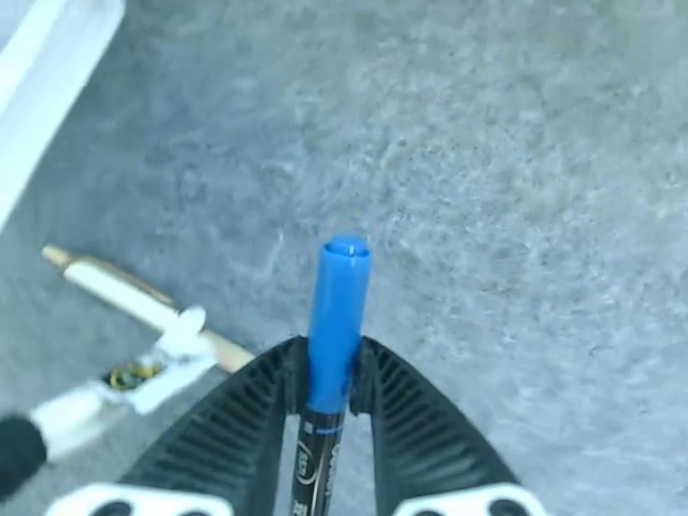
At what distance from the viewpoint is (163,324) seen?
213 mm

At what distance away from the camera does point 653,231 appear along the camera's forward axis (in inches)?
7.64

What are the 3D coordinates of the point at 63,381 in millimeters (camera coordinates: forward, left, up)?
(232, 139, -58)

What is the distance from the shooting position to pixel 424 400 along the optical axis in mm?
103

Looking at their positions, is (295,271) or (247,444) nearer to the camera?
(247,444)

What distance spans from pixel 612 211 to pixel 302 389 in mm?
146

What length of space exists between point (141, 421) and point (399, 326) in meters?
0.132

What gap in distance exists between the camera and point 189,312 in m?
0.214

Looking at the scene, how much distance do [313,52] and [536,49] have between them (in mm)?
87

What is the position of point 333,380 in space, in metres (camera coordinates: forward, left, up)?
(0.124, 0.006, -0.031)

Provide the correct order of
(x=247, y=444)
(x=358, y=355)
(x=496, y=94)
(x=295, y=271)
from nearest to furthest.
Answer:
(x=247, y=444) → (x=358, y=355) → (x=496, y=94) → (x=295, y=271)

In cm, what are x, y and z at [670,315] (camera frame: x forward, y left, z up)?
(19.9, -12.9, -2.3)

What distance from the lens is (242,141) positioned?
0.204m

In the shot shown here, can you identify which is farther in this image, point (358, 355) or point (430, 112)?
point (430, 112)

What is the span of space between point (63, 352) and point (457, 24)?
0.740 ft

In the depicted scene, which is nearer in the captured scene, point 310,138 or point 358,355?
point 358,355

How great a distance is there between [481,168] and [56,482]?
0.831 feet

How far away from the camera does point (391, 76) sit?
0.194m

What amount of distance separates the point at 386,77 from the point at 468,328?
0.358 feet

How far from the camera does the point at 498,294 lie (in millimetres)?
204

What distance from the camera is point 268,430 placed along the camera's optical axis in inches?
3.71

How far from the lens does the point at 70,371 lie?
0.230 metres

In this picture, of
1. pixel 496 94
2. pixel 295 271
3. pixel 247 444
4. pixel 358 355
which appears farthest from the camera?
pixel 295 271
